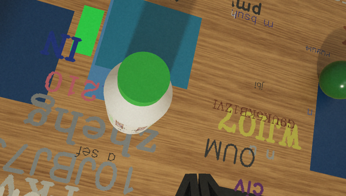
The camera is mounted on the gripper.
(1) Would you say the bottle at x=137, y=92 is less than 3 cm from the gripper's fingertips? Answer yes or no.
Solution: no
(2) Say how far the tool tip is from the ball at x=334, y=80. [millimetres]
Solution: About 246 mm from the ball at x=334, y=80.
